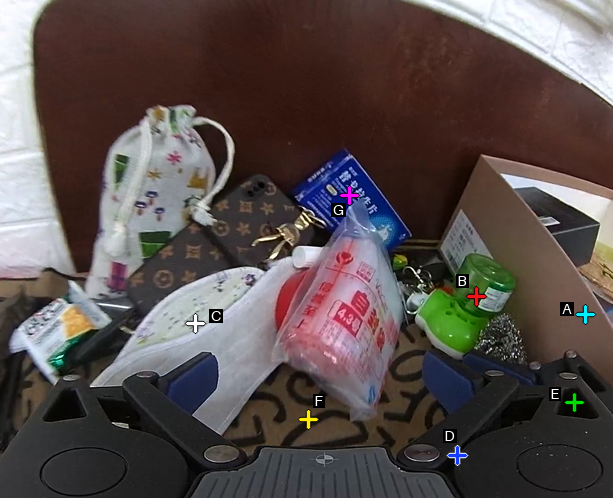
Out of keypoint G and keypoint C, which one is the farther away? keypoint G
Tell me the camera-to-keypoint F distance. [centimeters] 20.0
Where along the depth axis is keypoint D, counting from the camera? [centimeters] 5.7
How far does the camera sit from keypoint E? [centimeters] 6.9
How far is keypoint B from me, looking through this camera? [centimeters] 21.7
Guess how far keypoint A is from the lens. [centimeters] 15.9
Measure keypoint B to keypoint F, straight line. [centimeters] 14.4
